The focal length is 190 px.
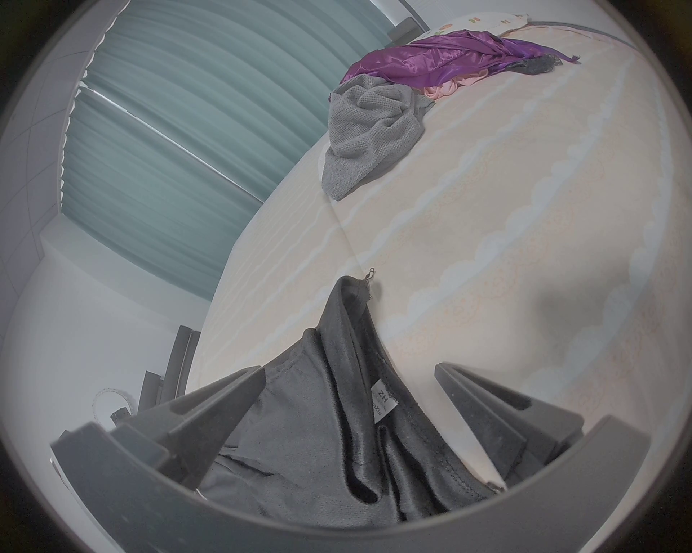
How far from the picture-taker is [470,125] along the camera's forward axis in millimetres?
149

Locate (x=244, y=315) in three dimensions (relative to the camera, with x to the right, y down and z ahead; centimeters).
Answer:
(-20.8, 8.0, 35.3)

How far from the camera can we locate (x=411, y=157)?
0.646 ft

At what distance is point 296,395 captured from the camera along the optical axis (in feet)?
0.45

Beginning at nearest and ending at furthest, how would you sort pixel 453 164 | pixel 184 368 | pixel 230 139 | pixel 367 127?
pixel 453 164 < pixel 367 127 < pixel 230 139 < pixel 184 368

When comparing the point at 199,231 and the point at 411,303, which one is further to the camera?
the point at 199,231

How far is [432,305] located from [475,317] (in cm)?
2.8

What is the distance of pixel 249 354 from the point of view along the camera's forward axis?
10.32 inches

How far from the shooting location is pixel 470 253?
0.349 ft

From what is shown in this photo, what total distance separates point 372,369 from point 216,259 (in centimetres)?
219.2

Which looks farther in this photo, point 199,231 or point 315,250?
point 199,231

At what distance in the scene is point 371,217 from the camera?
19.8 cm

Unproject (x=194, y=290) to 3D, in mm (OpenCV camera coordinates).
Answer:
(-1975, 181, 2035)

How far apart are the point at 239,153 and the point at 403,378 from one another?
1.61 metres

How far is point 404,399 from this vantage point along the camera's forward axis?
90 millimetres

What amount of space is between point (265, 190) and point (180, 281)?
171.9 centimetres

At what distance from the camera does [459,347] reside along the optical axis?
0.291 feet

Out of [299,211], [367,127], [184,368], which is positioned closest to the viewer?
[367,127]

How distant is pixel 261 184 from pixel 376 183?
143.0 cm

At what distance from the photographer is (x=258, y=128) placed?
100.8 cm

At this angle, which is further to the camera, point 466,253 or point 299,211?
point 299,211

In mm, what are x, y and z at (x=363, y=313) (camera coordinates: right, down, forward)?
(13, 27, 137)

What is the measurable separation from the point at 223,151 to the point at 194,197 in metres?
0.51
